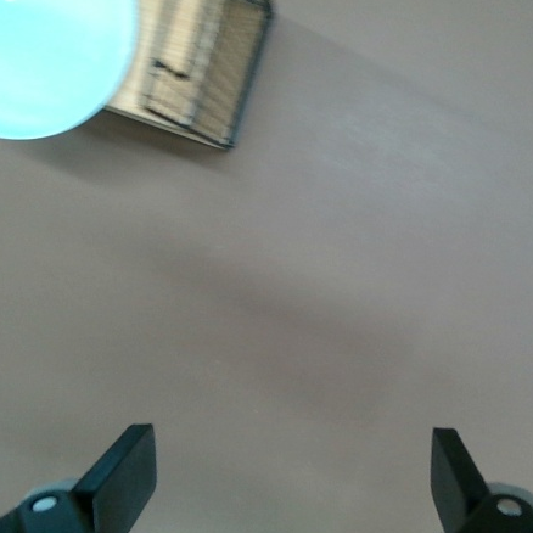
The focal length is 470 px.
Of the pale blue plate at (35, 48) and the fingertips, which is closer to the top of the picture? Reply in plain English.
The pale blue plate at (35, 48) is nearer the top of the picture than the fingertips.
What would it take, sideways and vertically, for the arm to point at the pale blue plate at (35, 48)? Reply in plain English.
The gripper is lined up with the pale blue plate at (35, 48) once it moves 22 cm left and 21 cm up.
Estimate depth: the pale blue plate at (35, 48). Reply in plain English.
The distance between the lens and the pale blue plate at (35, 48) is 36 cm.
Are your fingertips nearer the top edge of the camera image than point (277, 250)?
No.
